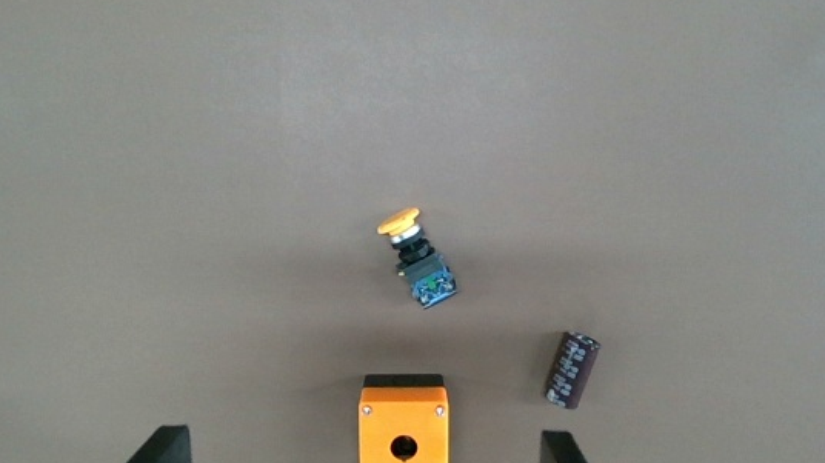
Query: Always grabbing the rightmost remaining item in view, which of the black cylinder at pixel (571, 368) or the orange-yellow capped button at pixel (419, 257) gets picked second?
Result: the orange-yellow capped button
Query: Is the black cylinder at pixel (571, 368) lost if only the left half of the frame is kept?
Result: yes
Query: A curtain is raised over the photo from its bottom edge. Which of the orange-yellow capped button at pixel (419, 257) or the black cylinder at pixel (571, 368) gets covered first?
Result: the black cylinder
